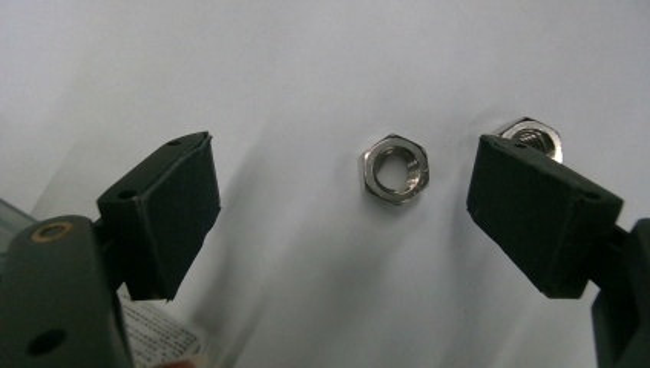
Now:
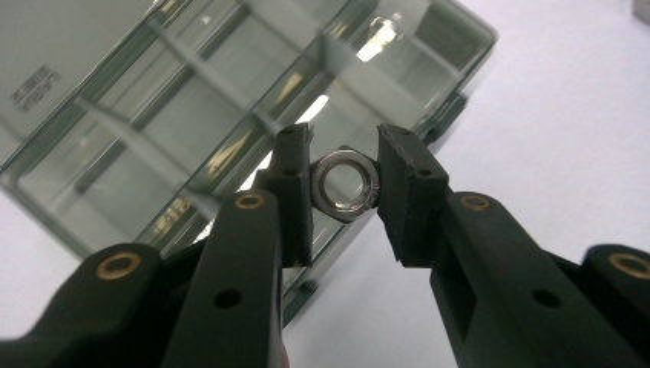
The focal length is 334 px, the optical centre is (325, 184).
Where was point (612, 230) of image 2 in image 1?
out of view
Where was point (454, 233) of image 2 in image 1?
on the gripper
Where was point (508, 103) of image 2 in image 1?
out of view
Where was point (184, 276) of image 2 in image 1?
on the gripper
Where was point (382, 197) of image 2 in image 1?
on the gripper
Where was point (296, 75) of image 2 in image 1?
out of view
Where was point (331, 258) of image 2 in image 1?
out of view
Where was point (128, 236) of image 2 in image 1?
out of view
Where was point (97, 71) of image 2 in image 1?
out of view
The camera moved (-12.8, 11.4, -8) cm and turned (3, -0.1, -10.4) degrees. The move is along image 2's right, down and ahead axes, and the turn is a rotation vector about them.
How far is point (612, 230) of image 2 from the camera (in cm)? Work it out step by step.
Match in image 1: out of view, so can't triangulate
Depth ≈ 18.4 cm
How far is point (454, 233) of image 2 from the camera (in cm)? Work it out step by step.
Match in image 1: it moves with the camera, so can't triangulate
Depth ≈ 7.4 cm
